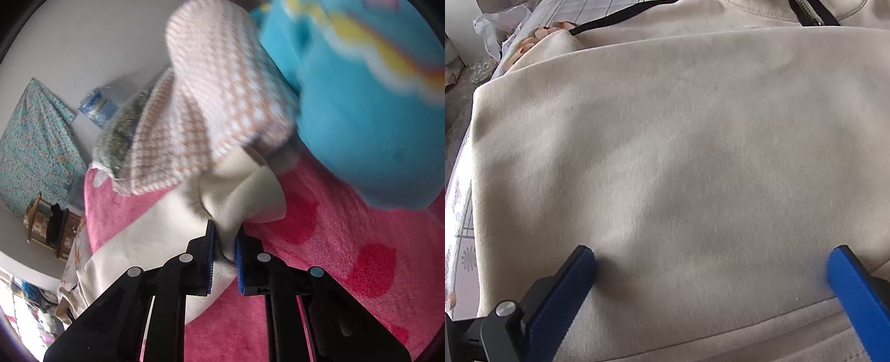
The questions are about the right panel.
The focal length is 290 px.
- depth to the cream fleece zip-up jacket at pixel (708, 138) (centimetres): 14
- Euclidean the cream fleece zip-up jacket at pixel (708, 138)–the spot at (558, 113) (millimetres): 90
